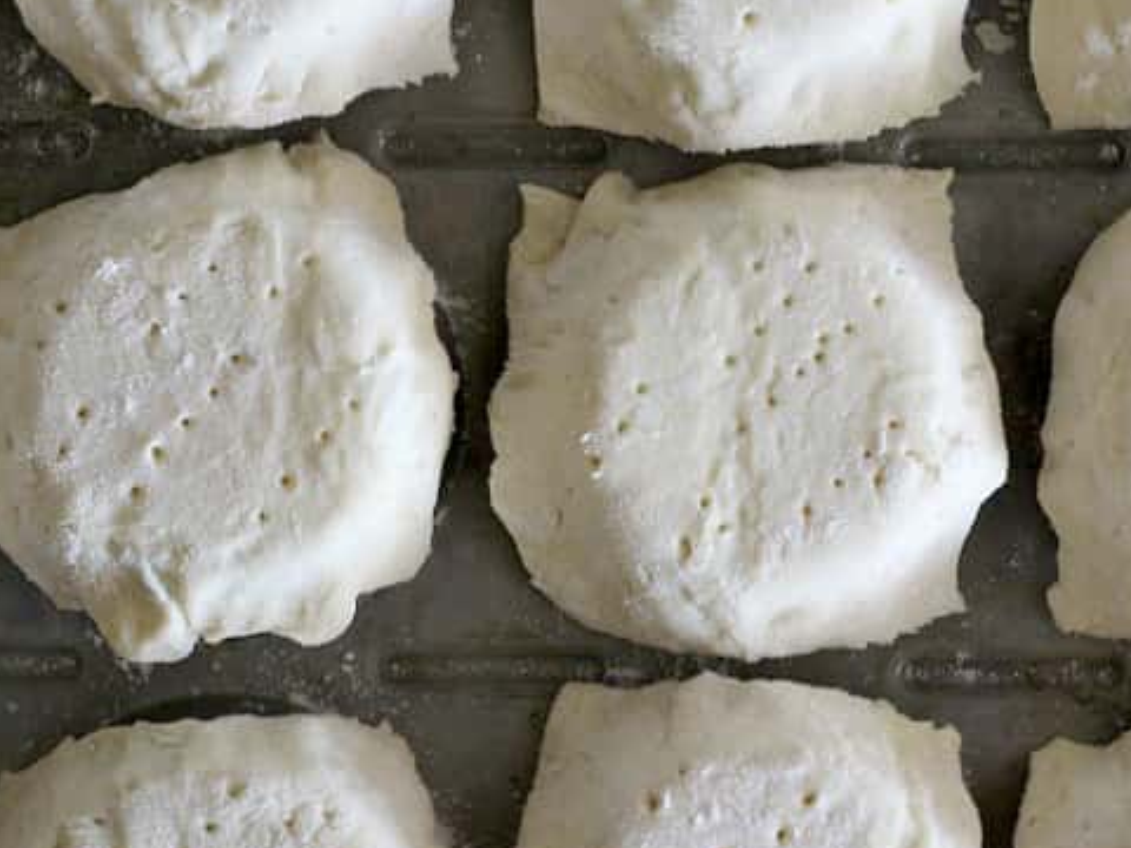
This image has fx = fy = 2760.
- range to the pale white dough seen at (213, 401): 44 cm
